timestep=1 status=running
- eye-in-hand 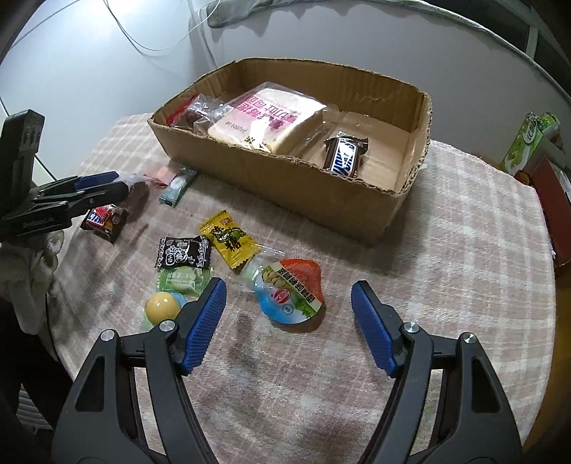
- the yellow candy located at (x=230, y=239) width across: 25 mm
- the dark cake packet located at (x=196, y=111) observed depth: 208 mm
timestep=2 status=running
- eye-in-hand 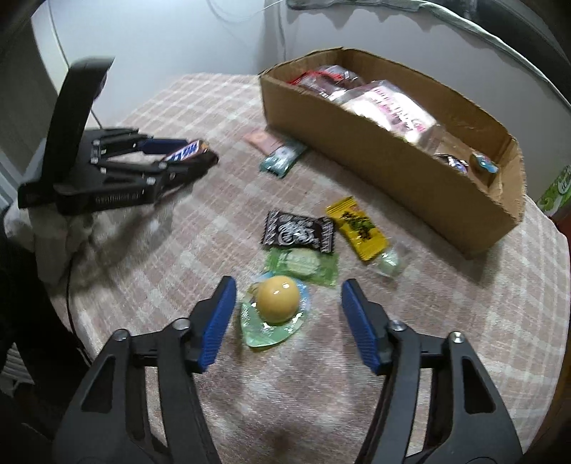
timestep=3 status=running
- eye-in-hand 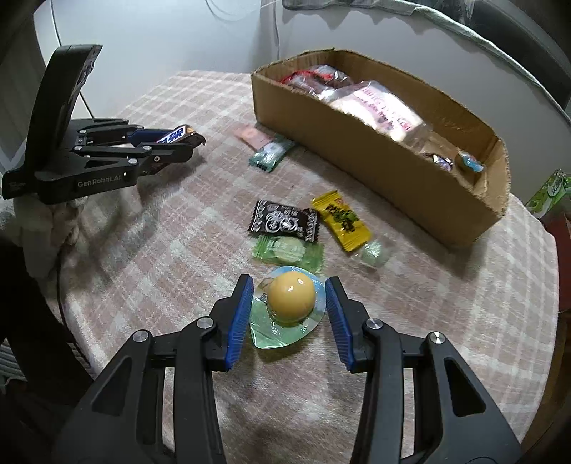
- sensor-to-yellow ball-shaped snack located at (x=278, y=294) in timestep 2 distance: 121 mm
